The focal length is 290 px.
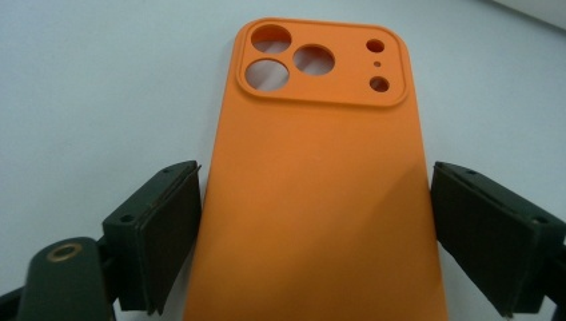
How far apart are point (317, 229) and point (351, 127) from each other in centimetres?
3.5

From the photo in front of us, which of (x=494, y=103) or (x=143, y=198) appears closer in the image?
(x=143, y=198)

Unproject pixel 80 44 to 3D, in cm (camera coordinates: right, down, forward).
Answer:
(-9.4, -5.4, 13.3)

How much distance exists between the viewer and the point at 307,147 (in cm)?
9.1

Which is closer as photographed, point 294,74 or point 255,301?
point 255,301

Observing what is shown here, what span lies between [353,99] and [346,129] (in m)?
0.01

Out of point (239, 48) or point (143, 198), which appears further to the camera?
point (239, 48)

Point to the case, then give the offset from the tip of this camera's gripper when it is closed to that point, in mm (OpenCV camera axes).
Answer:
(314,201), offset (0, 4, -29)

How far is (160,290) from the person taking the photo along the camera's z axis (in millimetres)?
65

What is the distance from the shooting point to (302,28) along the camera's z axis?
4.42 inches

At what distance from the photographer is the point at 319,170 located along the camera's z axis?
8.9 cm

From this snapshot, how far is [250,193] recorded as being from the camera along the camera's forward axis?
0.281 ft

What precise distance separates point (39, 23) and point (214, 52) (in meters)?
0.09

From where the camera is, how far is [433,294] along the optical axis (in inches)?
3.01

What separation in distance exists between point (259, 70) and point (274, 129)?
0.03 m

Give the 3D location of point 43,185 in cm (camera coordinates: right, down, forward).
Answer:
(-8.8, 0.9, 10.5)

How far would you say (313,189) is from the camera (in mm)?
86

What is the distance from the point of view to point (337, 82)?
3.97 inches
